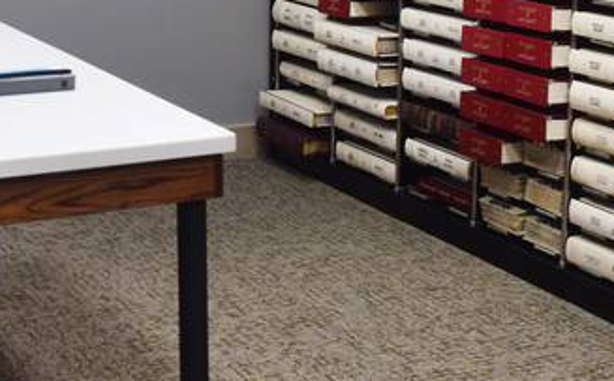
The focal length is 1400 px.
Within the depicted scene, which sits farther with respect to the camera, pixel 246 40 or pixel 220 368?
pixel 246 40

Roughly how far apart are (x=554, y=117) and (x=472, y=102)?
291 millimetres

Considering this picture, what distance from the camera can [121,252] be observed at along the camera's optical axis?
4.19 metres

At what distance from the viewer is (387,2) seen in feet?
15.4

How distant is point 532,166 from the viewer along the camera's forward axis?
3.96 m

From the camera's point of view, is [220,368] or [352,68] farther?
[352,68]

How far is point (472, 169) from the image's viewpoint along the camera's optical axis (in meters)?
4.12

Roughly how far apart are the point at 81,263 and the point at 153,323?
1.83 ft

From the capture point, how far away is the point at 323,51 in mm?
4786

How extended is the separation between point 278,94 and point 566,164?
1.64m

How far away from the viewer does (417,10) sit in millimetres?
4320

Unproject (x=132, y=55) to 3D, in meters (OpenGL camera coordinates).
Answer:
(-0.64, 0.49, -5.09)

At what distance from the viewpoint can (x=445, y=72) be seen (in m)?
4.25

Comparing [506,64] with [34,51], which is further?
[506,64]

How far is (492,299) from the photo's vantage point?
3808mm

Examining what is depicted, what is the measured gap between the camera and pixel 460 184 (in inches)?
170

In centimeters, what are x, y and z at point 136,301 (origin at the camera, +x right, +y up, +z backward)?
(-46, -30, -377)

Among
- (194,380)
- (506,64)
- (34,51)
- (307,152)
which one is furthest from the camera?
(307,152)

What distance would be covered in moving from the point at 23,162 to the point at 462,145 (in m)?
2.07

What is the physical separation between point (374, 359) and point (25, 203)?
4.35 feet

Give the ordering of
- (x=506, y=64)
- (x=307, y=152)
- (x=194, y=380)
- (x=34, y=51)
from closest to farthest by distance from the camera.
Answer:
(x=194, y=380) → (x=34, y=51) → (x=506, y=64) → (x=307, y=152)

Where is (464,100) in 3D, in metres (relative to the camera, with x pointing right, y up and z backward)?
(0.46, 0.26, -4.07)

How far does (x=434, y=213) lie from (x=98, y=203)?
2.14 m
